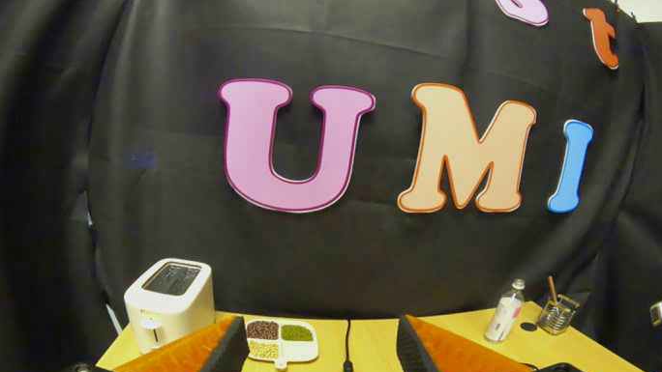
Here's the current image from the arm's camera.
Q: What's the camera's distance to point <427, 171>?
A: Around 24.4 inches.
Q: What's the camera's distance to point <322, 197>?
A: Around 24.6 inches.
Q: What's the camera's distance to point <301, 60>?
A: Around 22.2 inches.
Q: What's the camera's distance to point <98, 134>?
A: Around 21.7 inches.
